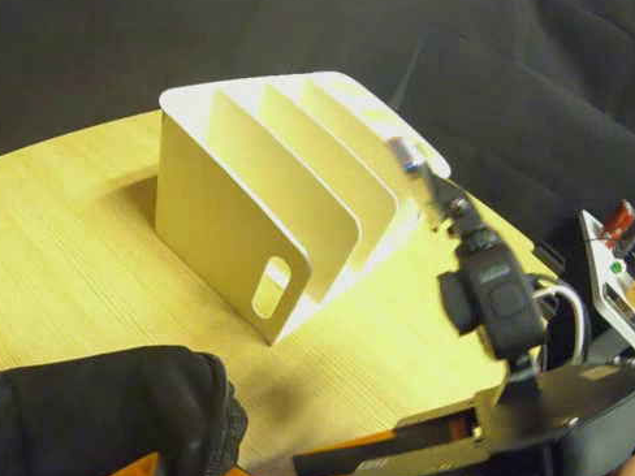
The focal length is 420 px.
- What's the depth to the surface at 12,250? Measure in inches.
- 15.0 inches
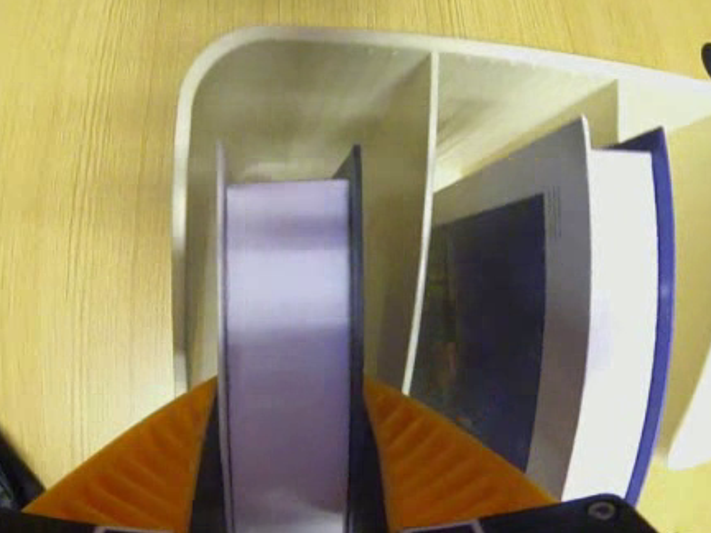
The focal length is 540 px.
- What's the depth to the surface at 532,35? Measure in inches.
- 14.5 inches
